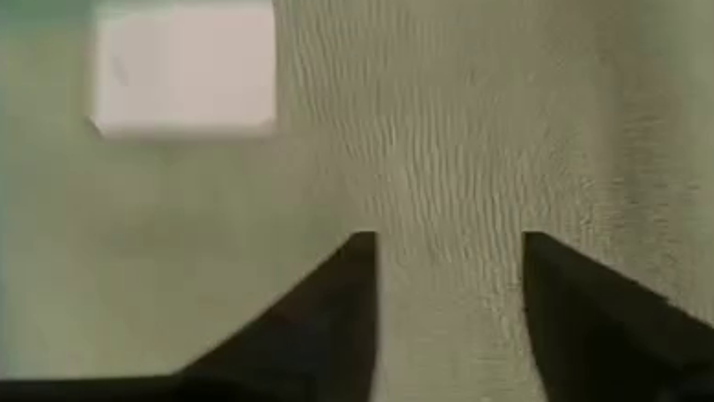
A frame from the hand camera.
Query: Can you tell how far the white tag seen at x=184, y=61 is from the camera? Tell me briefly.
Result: It's roughly 16.3 centimeters from the lens.
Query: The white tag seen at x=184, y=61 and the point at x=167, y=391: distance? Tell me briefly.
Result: ~14.0 centimeters
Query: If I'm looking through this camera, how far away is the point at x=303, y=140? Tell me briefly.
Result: The point at x=303, y=140 sits about 15.8 centimeters away.
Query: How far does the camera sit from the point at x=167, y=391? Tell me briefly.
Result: Somewhere near 3.7 centimeters.
